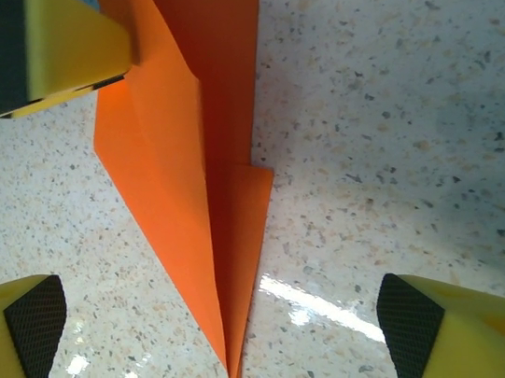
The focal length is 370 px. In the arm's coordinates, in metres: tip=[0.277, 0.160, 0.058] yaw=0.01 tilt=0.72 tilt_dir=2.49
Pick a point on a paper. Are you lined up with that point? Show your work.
Paper: pixel (189, 22)
Going straight down, the gripper lands at: (299, 245)
Error right in the image ≈ -0.047 m
Error up in the image ≈ 0.088 m
Image right, in the arm's axes = (cos(yaw), sin(yaw)) = (cos(0.01), sin(0.01)) = (1.000, 0.010)
Image up, in the arm's axes = (-sin(yaw), cos(yaw)) = (-0.010, 1.000)
Move = error right × image right + error up × image up = -0.047 × (1.000, 0.010) + 0.088 × (-0.010, 1.000) = (-0.048, 0.088) m
Goal = tip + move = (0.277, 0.160) + (-0.048, 0.088) = (0.229, 0.248) m
Distance to move = √((-0.048)² + 0.088²) = 0.100 m
Lined up (within 0.02 m)? 0.100 ≥ 0.02, so no
